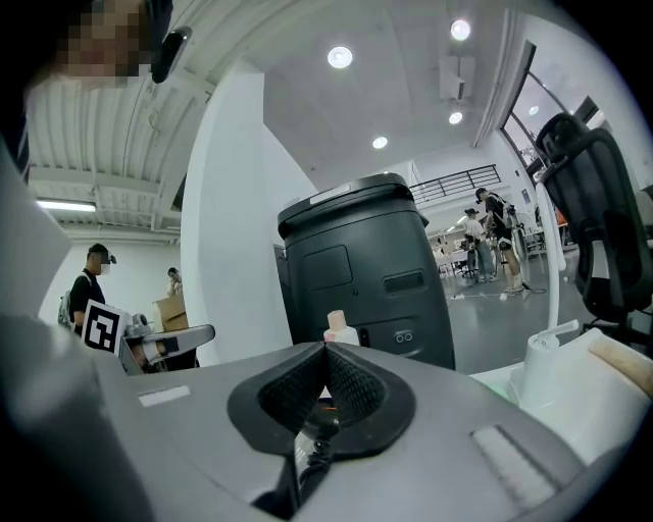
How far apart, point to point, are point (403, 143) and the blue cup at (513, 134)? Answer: This photo doesn't show any blue cup.
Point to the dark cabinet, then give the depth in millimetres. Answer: (357, 276), 459 mm
